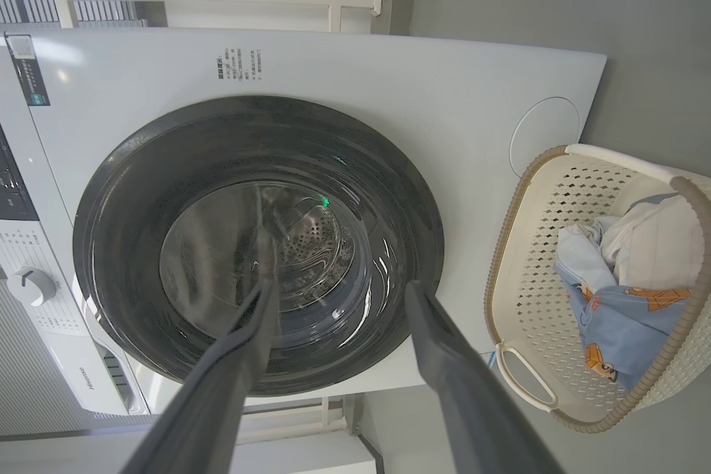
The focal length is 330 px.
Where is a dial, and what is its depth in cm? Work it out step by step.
Location: (31, 287)
Endpoints: (20, 268), (43, 303)
Size in pixels = √((43 - 20)² + (303 - 268)²) = 42 px
Physical size ≈ 5.2 cm
Depth = focal length × physical size / size in pixels = 330 × 5.2 / 42 = 40.9 cm
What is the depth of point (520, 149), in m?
0.418
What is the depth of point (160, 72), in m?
0.320
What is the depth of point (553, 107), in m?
0.398
